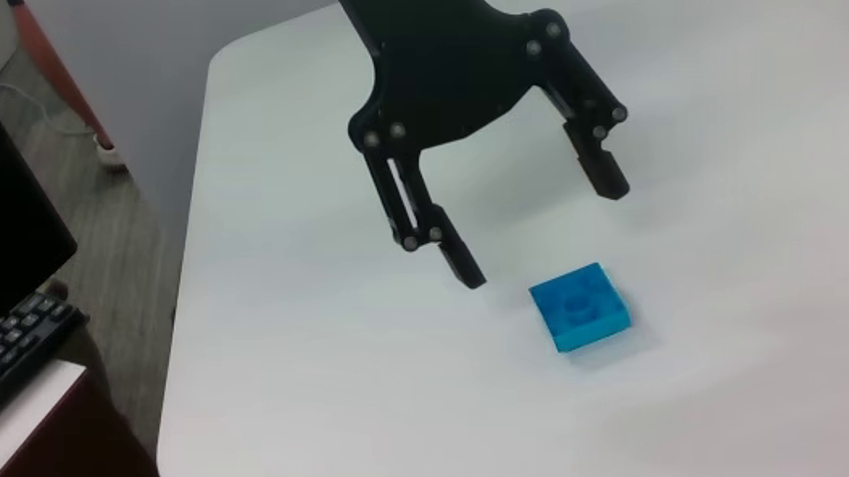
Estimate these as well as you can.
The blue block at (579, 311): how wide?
around 3.1 cm
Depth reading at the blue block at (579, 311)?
around 39.0 cm
